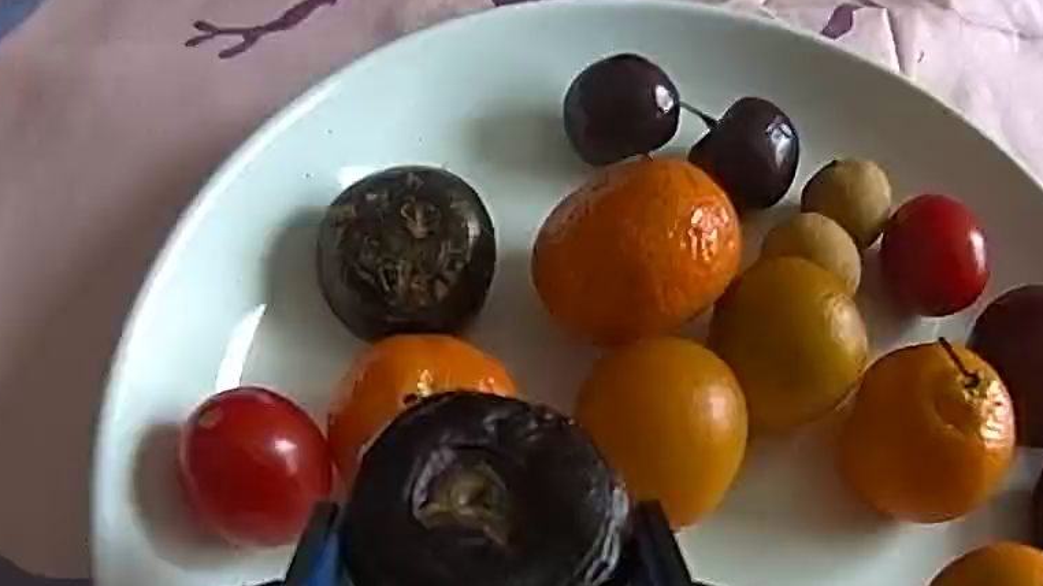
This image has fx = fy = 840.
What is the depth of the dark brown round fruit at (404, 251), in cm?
18.4
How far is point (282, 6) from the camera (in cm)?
25.1
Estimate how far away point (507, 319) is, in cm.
19.6
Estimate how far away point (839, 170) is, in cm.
20.2
